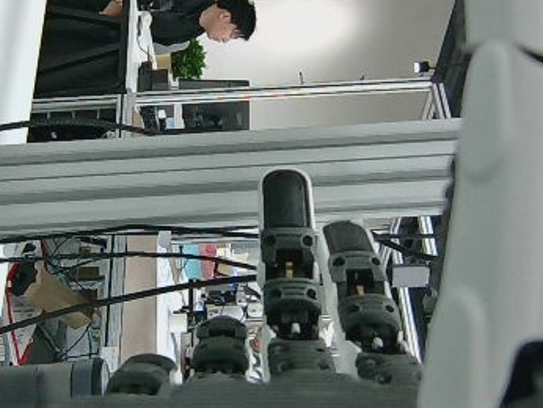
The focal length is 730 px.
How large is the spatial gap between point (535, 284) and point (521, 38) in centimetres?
2.4

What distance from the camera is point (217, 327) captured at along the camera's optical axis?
20.4cm

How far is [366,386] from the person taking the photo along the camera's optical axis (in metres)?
0.10

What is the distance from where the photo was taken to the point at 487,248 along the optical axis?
72 millimetres

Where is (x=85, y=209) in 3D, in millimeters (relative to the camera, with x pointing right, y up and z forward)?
(-114, -3, 440)

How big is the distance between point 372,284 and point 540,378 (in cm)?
15.2

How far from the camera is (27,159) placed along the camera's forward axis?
445 millimetres

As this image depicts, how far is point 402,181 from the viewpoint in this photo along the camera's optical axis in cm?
45.9

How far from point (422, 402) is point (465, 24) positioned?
41mm

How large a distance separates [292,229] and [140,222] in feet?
0.78

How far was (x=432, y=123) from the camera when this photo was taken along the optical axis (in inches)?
18.48

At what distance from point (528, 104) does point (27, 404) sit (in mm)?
927

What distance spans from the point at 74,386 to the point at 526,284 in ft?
2.97

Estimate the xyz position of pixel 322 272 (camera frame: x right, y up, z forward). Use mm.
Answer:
(16, -21, 230)

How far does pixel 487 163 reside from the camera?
74mm

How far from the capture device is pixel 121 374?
16.0 centimetres

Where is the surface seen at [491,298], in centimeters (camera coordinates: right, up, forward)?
(2.1, -0.9, 7.1)

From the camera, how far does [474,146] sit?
0.249ft

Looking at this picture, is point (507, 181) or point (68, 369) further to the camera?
point (68, 369)
